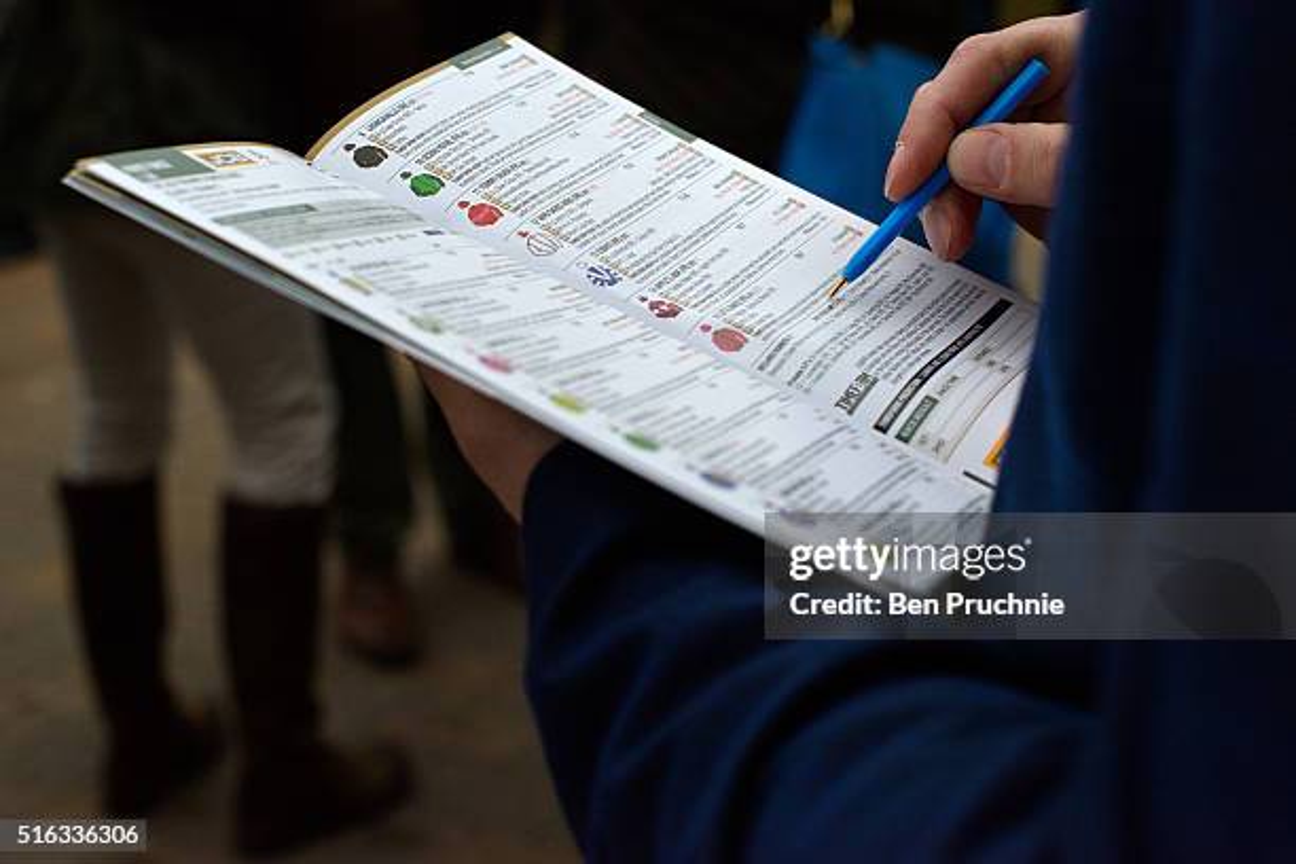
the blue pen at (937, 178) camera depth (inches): 27
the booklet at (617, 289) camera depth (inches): 27
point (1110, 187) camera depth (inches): 19
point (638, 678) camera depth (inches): 22
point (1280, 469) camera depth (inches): 19
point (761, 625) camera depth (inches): 22
